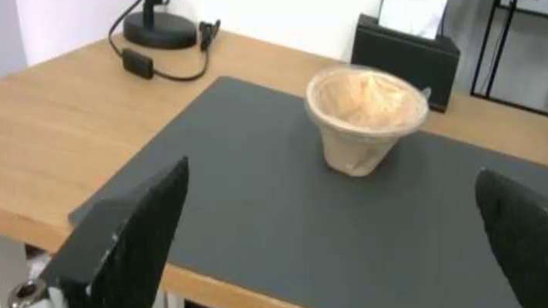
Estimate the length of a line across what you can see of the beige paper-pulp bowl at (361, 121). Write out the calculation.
Physical size ≈ 11.6 cm
Opposite edges: (305, 99), (401, 137)
Size in pixels = √((401 - 305)² + (137 - 99)²) = 103 px
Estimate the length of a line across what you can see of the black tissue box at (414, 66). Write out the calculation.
Physical size ≈ 19.5 cm
Opposite edges: (353, 50), (454, 77)
Size in pixels = √((454 - 353)² + (77 - 50)²) = 105 px
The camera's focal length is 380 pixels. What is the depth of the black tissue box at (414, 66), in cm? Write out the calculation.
Depth = focal length × physical size / size in pixels = 380 × 19.5 / 105 = 70.6 cm
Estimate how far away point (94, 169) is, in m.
0.406
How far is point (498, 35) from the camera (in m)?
2.698
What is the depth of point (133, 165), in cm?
41.8
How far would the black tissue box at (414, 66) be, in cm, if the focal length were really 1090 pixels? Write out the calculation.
Depth = focal length × physical size / size in pixels = 1090 × 19.5 / 105 = 202.4 cm
